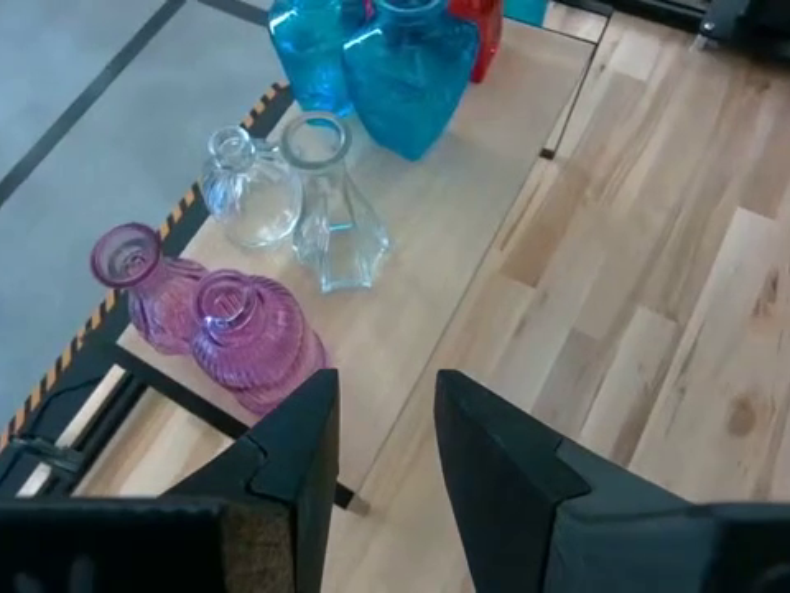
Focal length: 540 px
Is the ribbed pink vase at (260, 354) over to the left of my hand? Answer yes or no.
yes

Which side of the gripper jaws is the large teal-blue vase at (410, 55) on in the image, right or left?
right

In the image, which vertical direction moves the gripper away from the large teal-blue vase at (410, 55)?
down

To land on the large teal-blue vase at (410, 55), should the ribbed pink vase at (260, 354) move up or down on screen?
up

